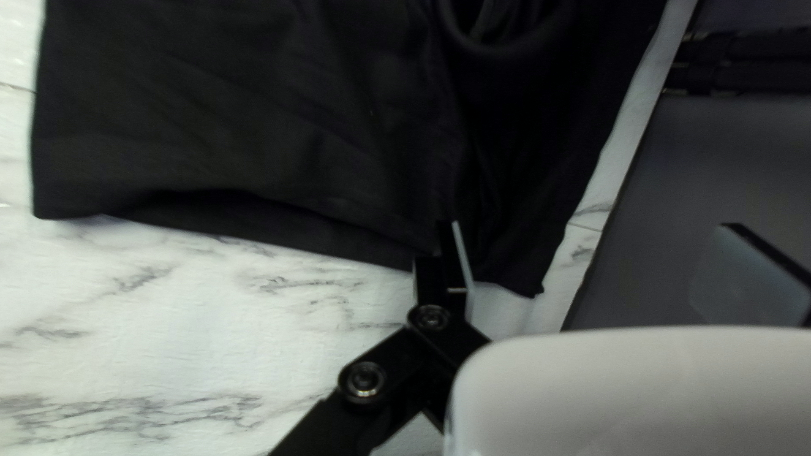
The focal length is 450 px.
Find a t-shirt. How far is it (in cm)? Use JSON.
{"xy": [245, 127], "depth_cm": 23.6}
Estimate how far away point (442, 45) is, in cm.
27.3
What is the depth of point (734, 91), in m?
0.34
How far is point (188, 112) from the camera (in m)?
0.23
